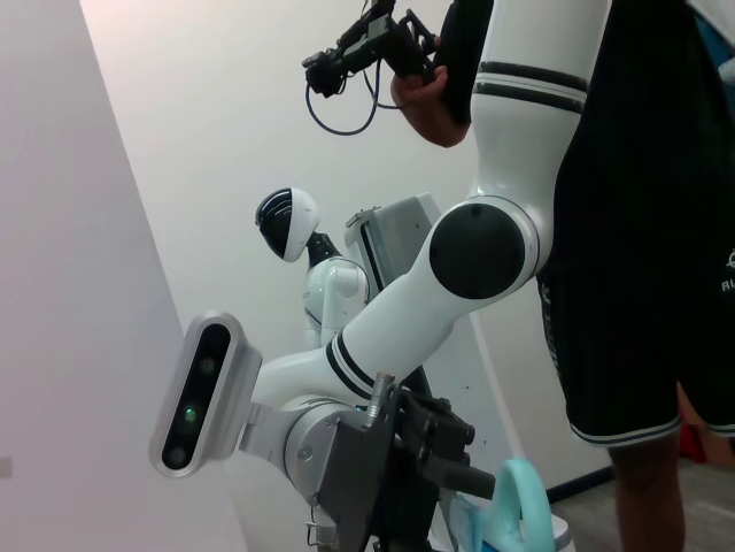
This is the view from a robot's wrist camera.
Question: Please tell me the depth of the spot at pixel (136, 196) as seen from the camera. Tell me briefly.
Answer: Somewhere near 2.4 feet.

Question: From where the camera stands, is the spot at pixel (170, 89) or the spot at pixel (550, 415) closer? Answer in a sentence.
Answer: The spot at pixel (170, 89) is the nearer one.

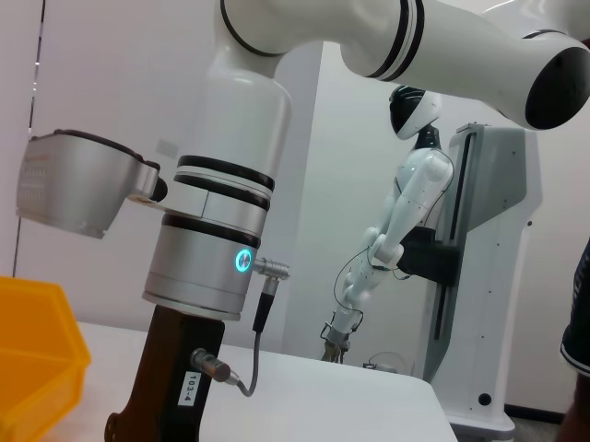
Question: Please tell me the depth of the spot at pixel (456, 360) as seen from the camera. Tell me briefly.
Answer: Somewhere near 6.5 feet.

Question: From where the camera stands, is the spot at pixel (73, 256) or the spot at pixel (486, 360) closer? Answer in a sentence.
Answer: The spot at pixel (73, 256) is the nearer one.

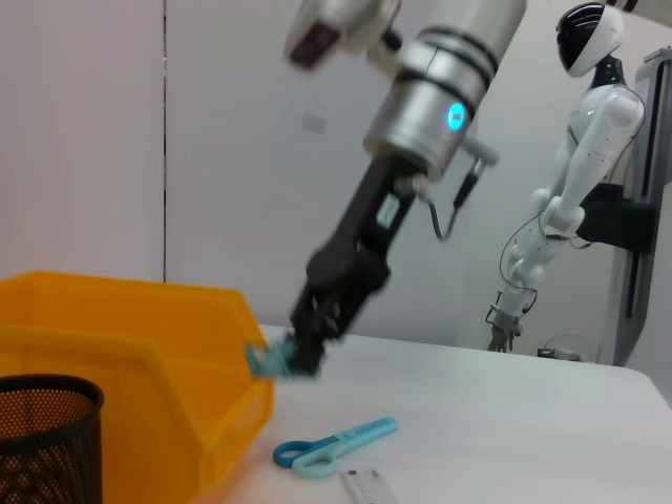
Question: Please tell me the depth of the spot at pixel (164, 51) as seen from the camera. Tell me briefly.
Answer: Somewhere near 2.7 feet.

Question: From where the camera stands, is the spot at pixel (174, 457) or the spot at pixel (265, 189) closer? Answer in a sentence.
Answer: The spot at pixel (174, 457) is the nearer one.

